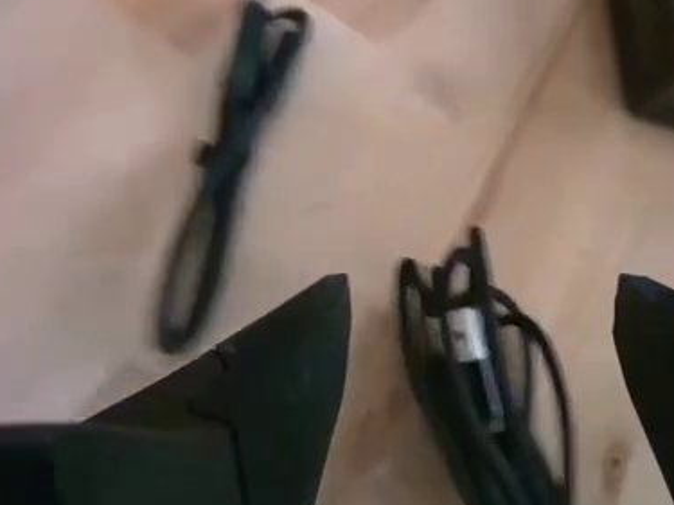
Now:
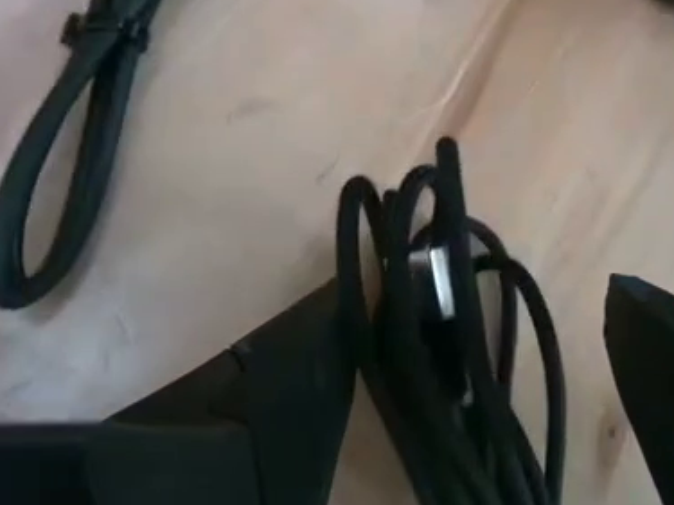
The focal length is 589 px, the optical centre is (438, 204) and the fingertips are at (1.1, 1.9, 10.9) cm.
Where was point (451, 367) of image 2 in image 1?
[487, 398]
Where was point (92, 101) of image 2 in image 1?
[216, 208]
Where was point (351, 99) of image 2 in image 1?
[398, 199]
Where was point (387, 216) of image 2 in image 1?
[429, 285]
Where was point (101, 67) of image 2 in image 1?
[224, 182]
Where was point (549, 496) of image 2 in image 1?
out of view
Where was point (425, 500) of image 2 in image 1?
[469, 502]
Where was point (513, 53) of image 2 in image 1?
[519, 160]
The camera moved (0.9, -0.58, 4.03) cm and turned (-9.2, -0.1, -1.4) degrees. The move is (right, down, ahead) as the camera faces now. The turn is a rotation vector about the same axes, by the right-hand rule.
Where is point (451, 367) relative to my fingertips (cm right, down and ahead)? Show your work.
Same point in image 1: (487, 398)
Lens distortion: small
Without the rotation = (487, 398) rotated by (9.2, 0.1, 1.4) degrees = (483, 299)
Disparity in y = 299 - 367 = -68 px
Pixels from centre = 299 - 204 = 95 px
Depth = (focal length * move down - pixels from centre * move ahead) / disparity = (589 * (-0.58) - 95 * 4.03) / (-68) = (-341.62 - 382.85) / (-68) = -724.47 / (-68) = 10.7 cm
Right of the camera = (x - centre x) * depth / focal length = (451 - 438) * 10.7 / 589 = 0.2 cm
Down from the camera = (y - centre y) * depth / focal length = (367 - 204) * 10.7 / 589 = 3.0 cm
From the fingertips = (right, down, depth) - fingertips = (0.2, 3.0, 10.7) - (1.1, 1.9, 10.9) = (-0.9, 1.1, -0.2) cm
Between the fingers? yes
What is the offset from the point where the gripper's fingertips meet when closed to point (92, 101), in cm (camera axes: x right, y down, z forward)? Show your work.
Same point in image 1: (216, 208)
Lens distortion: small
Without the rotation = (216, 208) rotated by (9.2, 0.1, 1.4) degrees = (216, 107)
Disparity in x = 216 - 92 = 124 px
Pixels from centre = 216 - 438 = -222 px
Depth = (focal length * move right - pixels from centre * move ahead) / disparity = (589 * 0.9 - (-222) * 4.03) / 124 = (530.1 - (-894.66)) / 124 = 1424.76 / 124 = 11.5 cm
Right of the camera = (x - centre x) * depth / focal length = (92 - 438) * 11.5 / 589 = -6.8 cm
Down from the camera = (y - centre y) * depth / focal length = (101 - 204) * 11.5 / 589 = -2.0 cm
From the fingertips = (right, down, depth) - fingertips = (-6.8, -2.0, 11.5) - (1.1, 1.9, 10.9) = (-7.9, -3.9, 0.6) cm
Between the fingers? no
